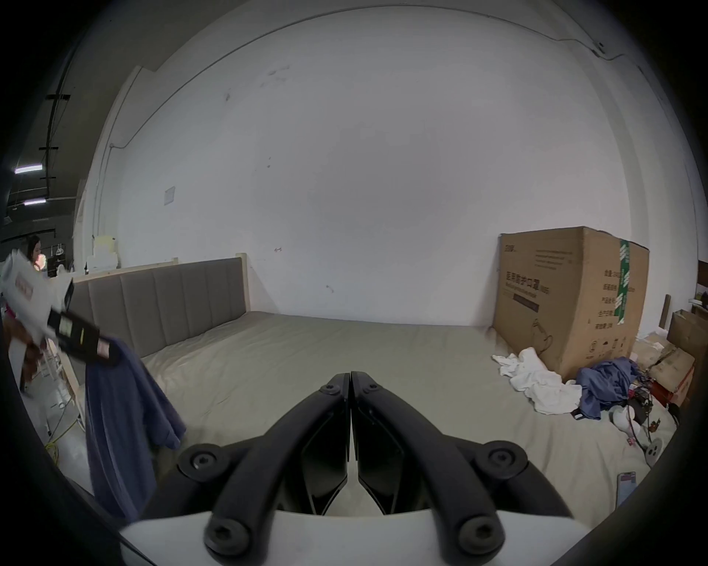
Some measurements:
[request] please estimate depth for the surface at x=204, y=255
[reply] 1.370 m
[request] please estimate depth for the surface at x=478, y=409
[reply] 0.416 m
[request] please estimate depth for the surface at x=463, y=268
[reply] 0.988 m
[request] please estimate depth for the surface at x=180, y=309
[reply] 0.763 m
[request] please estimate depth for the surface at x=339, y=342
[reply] 0.854 m
